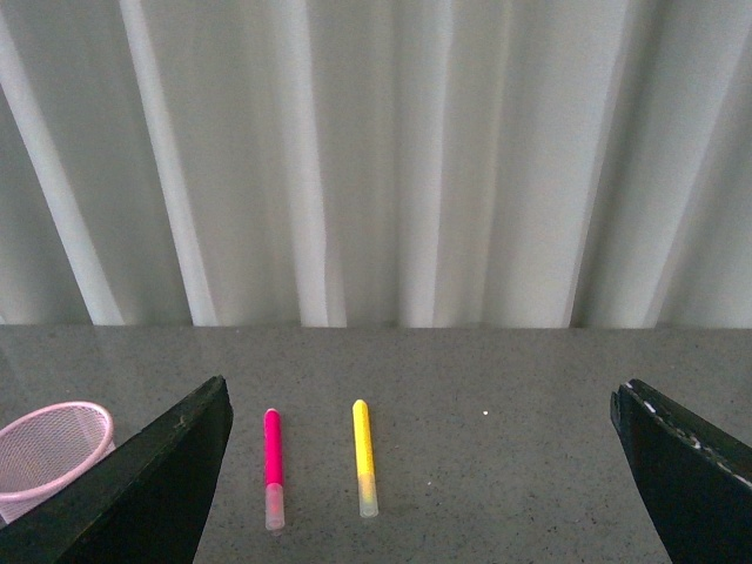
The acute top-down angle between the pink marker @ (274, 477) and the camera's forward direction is 11 degrees.
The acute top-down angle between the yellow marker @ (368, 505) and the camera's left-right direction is 85 degrees.
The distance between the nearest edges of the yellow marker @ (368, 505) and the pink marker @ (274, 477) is 7cm.
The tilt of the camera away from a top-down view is 63 degrees.
